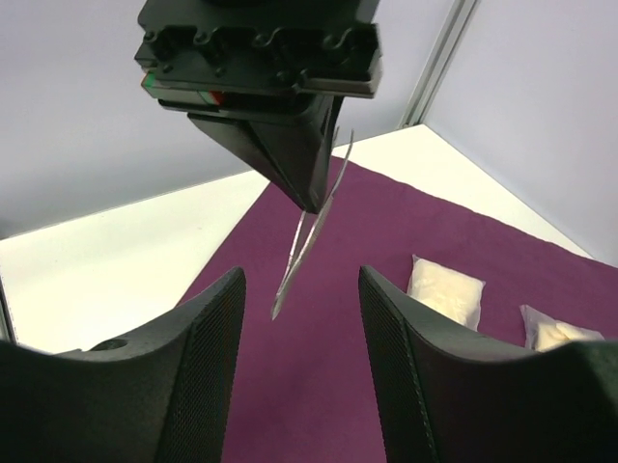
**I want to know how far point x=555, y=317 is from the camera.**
I'd say 45.7 centimetres.

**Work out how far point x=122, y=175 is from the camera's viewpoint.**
Point x=122, y=175 sits about 48.3 centimetres away.

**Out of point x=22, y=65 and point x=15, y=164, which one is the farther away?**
The more distant is point x=15, y=164.

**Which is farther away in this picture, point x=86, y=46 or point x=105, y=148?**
My answer is point x=105, y=148.

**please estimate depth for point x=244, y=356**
I'd say 36.0 centimetres.

